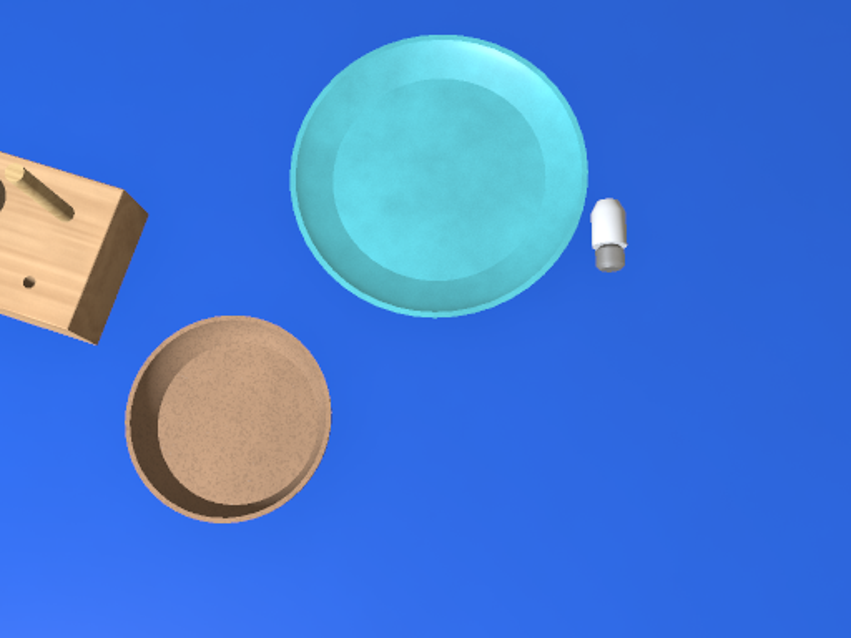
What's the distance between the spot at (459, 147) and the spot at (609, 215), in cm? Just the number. 10
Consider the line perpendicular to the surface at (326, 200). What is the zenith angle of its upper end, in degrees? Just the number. 21
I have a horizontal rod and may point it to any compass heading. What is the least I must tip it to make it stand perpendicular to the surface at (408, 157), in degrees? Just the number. 90
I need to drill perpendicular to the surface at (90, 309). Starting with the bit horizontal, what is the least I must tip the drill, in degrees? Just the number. 0
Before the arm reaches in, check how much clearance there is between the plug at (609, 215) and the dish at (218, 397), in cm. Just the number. 17
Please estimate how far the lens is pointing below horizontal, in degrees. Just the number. 77
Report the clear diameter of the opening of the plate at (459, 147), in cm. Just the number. 17
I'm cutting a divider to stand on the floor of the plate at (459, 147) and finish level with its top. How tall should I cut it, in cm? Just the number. 1
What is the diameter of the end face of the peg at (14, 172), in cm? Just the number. 1
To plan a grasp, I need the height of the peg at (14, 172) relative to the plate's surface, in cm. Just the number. 7
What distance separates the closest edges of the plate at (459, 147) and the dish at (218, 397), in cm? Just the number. 4
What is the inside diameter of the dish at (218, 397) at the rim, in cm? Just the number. 11
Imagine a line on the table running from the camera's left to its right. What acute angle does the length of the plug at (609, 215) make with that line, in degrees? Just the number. 90
